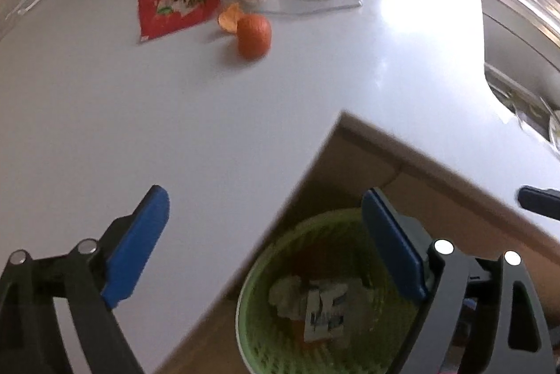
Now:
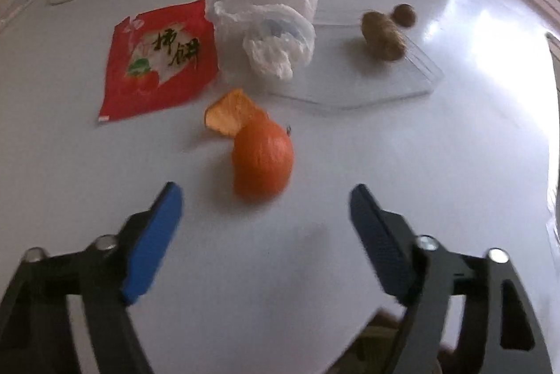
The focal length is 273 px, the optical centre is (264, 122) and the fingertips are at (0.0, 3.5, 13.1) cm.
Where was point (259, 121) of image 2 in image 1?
[249, 14]
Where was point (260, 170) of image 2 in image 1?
[252, 36]
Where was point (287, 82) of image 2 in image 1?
[264, 1]
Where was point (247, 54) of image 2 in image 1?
out of view
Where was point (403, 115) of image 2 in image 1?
[341, 17]
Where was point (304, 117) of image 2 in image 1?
[276, 20]
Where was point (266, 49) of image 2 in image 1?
out of view
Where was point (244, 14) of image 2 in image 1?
out of view
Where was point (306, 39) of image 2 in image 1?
out of view
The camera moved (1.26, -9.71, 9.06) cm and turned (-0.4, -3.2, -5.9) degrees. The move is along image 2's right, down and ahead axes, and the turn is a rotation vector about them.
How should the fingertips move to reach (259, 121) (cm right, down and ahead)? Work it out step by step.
Match in image 1: (249, 14)
Lens distortion: too large to triangulate
Estimated depth ≈ 13.8 cm
Right of the camera = (x - centre x) * depth / focal length = (259 - 264) * 13.8 / 273 = -0.3 cm
Down from the camera = (y - centre y) * depth / focal length = (121 - 122) * 13.8 / 273 = -0.1 cm
From the fingertips = (right, down, depth) - fingertips = (-0.3, -0.1, 13.8) - (0.0, 3.5, 13.1) = (-0.3, -3.6, 0.7) cm
Would closing now pinch that exact spot? no
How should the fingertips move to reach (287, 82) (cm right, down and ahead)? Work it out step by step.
Match in image 1: (264, 1)
Lens distortion: too large to triangulate
Estimated depth ≈ 18.0 cm
Right of the camera = (x - centre x) * depth / focal length = (287 - 264) * 18.0 / 273 = 1.5 cm
Down from the camera = (y - centre y) * depth / focal length = (82 - 122) * 18.0 / 273 = -2.6 cm
From the fingertips = (right, down, depth) - fingertips = (1.5, -2.6, 18.0) - (0.0, 3.5, 13.1) = (1.5, -6.1, 4.9) cm
Would closing now pinch that exact spot? no
